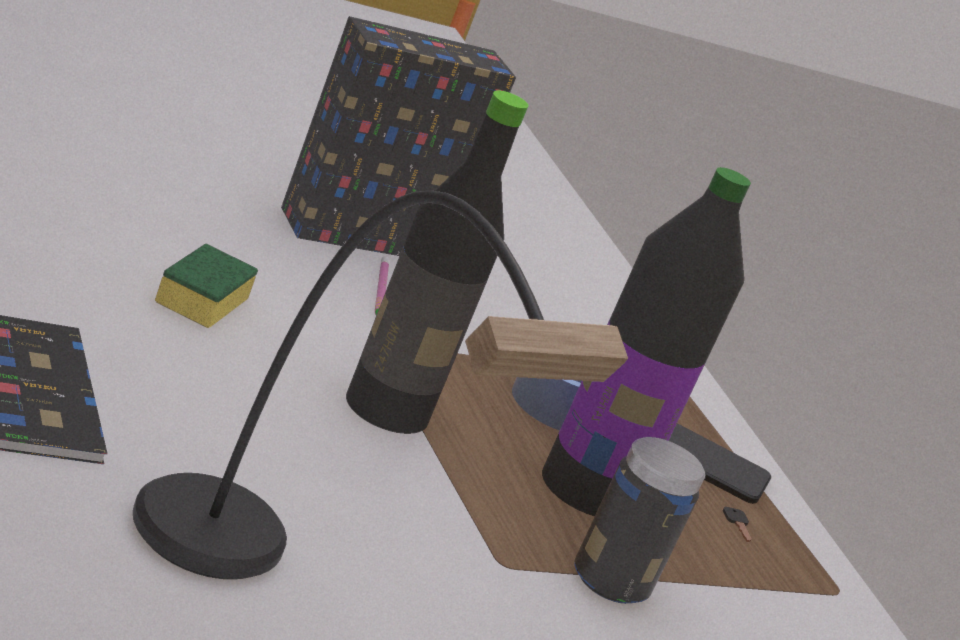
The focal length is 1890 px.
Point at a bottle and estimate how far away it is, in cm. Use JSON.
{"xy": [657, 341], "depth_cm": 153.4}
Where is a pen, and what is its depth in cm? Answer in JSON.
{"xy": [382, 282], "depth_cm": 184.3}
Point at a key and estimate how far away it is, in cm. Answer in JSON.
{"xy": [738, 520], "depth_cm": 168.7}
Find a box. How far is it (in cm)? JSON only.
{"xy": [388, 130], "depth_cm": 185.0}
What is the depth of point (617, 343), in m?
1.068
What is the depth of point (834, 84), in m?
6.999
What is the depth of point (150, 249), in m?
1.743
